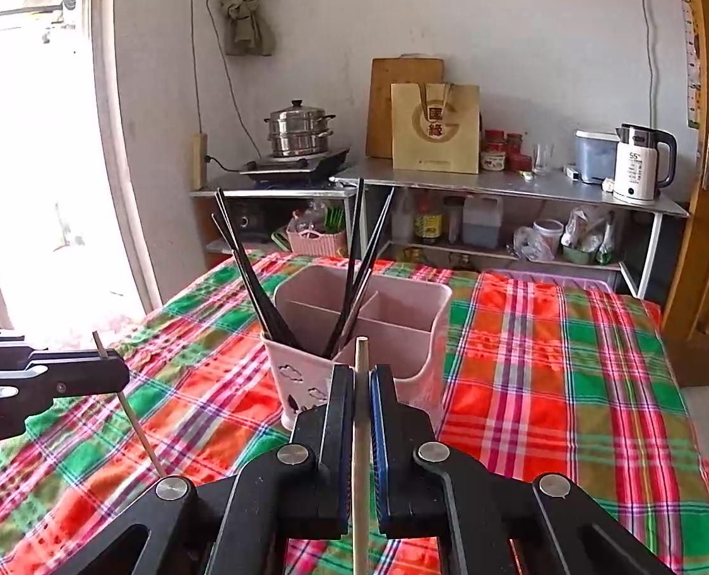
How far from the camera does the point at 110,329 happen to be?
175.4 cm

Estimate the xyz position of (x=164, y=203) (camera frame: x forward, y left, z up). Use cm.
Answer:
(138.6, 75.4, 32.8)

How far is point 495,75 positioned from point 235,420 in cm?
152.4

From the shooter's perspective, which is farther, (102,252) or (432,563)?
(102,252)

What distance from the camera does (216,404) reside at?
1.299 ft

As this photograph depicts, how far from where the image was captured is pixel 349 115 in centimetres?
160.7

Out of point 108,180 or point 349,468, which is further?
point 108,180

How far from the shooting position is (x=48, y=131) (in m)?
1.748

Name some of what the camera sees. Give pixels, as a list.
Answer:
- window [13,109]

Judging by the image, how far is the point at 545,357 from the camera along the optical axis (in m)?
0.434

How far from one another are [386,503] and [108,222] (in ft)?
5.327

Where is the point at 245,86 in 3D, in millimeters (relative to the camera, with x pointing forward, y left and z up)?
(1626, 521, 959)

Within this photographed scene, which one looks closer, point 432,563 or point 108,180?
point 432,563

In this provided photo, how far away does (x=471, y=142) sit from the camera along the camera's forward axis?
1240mm

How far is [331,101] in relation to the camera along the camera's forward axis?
63.11 inches

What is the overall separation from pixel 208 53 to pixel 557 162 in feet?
5.032

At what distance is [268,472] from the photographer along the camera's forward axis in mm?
73

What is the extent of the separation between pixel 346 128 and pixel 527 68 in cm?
83.1
